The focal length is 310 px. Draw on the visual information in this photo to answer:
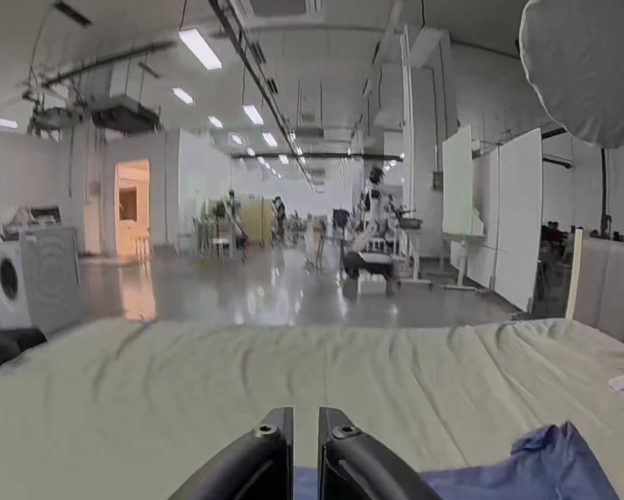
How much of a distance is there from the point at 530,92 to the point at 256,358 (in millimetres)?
9070

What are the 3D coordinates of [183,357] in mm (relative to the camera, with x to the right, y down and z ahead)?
(-349, 285, 752)

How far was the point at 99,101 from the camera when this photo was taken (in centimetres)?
516.2

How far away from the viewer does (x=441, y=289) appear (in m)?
3.692

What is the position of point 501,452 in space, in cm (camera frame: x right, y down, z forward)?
(32.6, 33.4, 38.2)

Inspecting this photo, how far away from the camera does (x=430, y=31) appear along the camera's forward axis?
3350mm

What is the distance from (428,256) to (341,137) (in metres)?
4.076

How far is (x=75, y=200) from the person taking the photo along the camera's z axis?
5845 mm

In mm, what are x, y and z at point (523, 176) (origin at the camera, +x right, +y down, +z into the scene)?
(2104, -773, 2579)

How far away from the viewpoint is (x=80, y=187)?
5842mm

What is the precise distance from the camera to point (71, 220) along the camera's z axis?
584.5 centimetres

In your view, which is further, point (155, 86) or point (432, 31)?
point (155, 86)

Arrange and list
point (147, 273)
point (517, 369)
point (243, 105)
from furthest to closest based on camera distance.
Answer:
point (243, 105), point (147, 273), point (517, 369)

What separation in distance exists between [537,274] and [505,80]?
6474mm

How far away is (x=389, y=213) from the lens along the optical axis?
4219mm

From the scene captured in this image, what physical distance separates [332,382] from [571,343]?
84.1 centimetres

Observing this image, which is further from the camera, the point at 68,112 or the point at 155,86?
the point at 155,86

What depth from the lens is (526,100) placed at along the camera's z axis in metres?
6.297

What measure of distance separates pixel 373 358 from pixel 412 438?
1.089ft

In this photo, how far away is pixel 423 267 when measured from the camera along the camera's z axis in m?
5.128

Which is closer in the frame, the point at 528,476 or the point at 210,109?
the point at 528,476

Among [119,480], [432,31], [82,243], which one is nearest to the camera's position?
[119,480]

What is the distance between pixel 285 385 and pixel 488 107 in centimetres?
828.2
